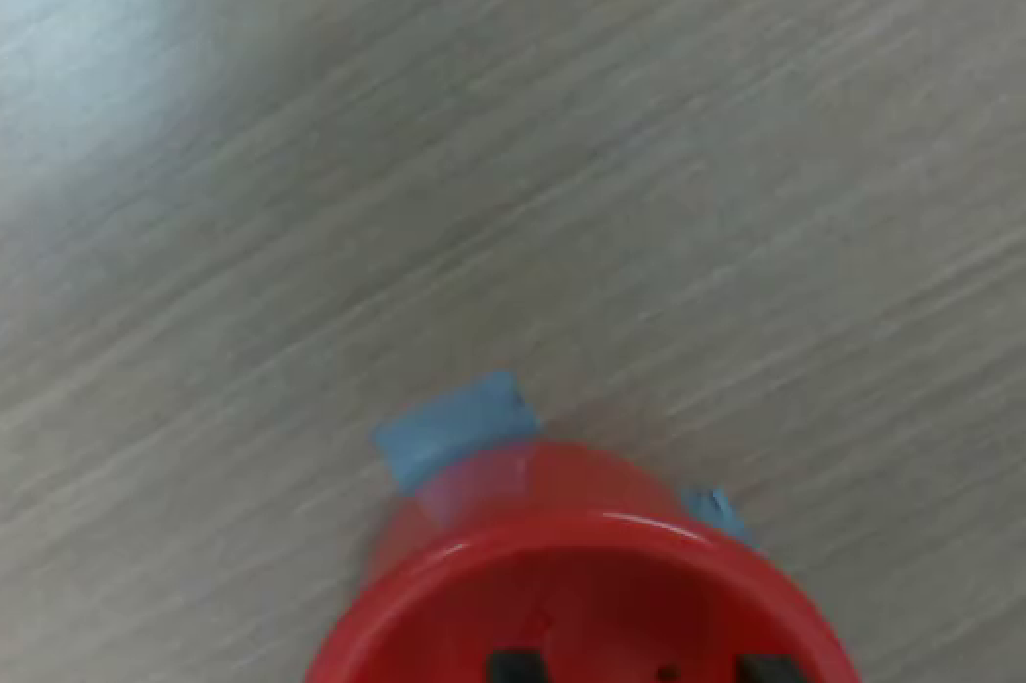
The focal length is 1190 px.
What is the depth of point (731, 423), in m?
0.261
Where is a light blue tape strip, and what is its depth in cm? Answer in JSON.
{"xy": [480, 417], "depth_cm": 26.2}
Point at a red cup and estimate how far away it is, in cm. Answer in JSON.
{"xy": [631, 621], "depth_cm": 26.2}
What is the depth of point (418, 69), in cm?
25.1
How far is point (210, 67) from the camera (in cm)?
25.1
